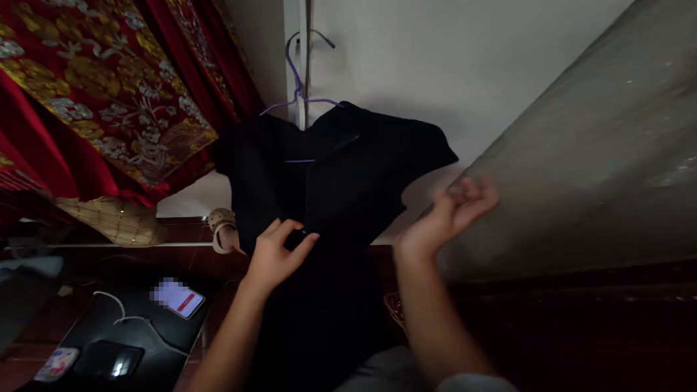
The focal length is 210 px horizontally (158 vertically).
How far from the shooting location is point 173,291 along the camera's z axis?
48.7 cm

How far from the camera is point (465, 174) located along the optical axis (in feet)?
2.398

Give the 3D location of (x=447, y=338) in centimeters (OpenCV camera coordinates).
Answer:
(11.7, 23.7, 31.2)

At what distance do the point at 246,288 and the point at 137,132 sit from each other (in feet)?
1.060

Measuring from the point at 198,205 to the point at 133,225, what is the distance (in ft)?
2.341

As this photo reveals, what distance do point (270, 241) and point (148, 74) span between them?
336mm

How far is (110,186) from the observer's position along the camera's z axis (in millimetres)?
208

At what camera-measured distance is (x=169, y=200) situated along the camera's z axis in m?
0.938

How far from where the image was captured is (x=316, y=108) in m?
0.450

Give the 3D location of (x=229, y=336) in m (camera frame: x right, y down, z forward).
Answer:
(-0.156, 0.256, 0.247)

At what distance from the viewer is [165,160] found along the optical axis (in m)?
0.266

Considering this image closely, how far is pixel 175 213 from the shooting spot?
0.942 metres

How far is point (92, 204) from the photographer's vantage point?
0.939 feet

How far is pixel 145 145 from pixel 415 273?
432 mm

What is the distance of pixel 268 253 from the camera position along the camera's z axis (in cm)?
27.3

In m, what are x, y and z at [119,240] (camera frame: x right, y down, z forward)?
(-0.579, 0.154, 0.391)

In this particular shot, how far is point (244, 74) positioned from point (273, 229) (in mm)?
441
